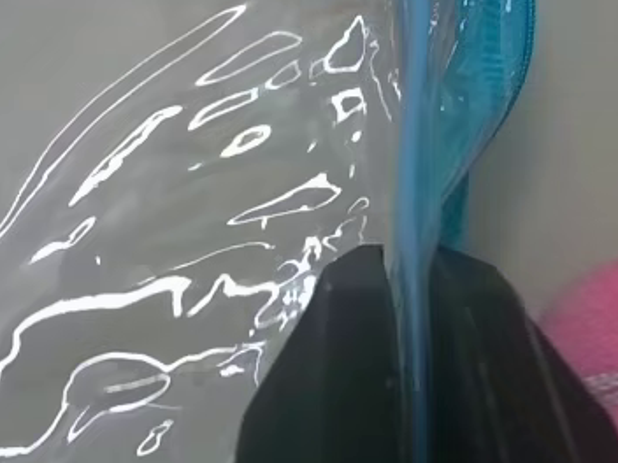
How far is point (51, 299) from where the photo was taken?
0.429ft

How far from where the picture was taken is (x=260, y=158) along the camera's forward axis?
0.431 ft

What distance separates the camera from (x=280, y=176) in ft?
0.42

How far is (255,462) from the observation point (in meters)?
0.06

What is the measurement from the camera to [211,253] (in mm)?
128

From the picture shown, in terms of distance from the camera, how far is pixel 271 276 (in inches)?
4.74

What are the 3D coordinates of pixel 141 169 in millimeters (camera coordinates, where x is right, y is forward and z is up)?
(-33, 138, 12)

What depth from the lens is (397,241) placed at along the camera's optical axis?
8.7 centimetres

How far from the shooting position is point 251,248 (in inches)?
4.90

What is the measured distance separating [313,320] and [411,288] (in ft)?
0.04

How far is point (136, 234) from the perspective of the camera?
5.25 inches

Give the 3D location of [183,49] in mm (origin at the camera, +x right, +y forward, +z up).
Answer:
(-26, 146, 38)

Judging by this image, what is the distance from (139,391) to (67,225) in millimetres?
38

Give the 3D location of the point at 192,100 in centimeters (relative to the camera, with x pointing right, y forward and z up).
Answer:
(-2.3, 14.2, 2.7)
